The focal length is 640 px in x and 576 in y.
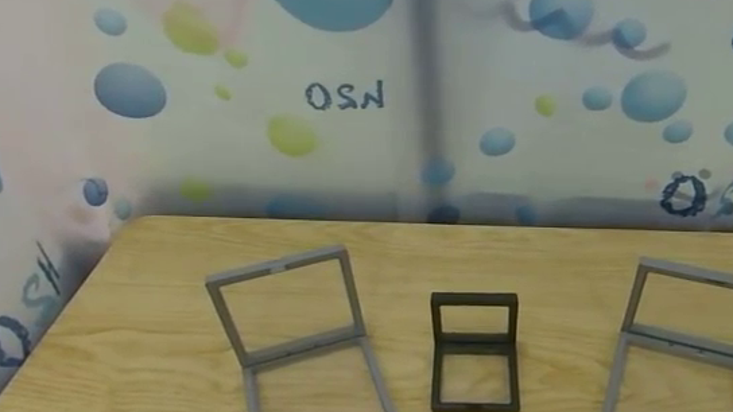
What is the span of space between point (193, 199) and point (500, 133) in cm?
36.1

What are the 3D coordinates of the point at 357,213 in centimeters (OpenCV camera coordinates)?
(-0.9, 0.9, 74.0)

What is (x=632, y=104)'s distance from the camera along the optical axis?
591 mm

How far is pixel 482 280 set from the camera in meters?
0.597

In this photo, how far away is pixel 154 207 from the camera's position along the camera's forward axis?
29.65 inches

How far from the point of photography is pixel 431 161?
26.50 inches

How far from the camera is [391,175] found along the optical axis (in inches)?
27.32

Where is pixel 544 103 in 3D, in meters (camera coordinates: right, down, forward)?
(0.175, -0.111, 0.613)

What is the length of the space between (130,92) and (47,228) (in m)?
0.168

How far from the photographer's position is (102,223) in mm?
701

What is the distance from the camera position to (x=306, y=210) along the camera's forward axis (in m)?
0.750

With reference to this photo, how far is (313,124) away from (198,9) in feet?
0.519

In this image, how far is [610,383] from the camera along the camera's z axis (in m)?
0.497

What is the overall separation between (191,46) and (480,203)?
0.345 meters

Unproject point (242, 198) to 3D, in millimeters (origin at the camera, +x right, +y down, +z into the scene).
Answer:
(-141, -10, 755)

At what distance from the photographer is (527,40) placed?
0.581m

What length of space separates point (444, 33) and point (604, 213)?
287mm
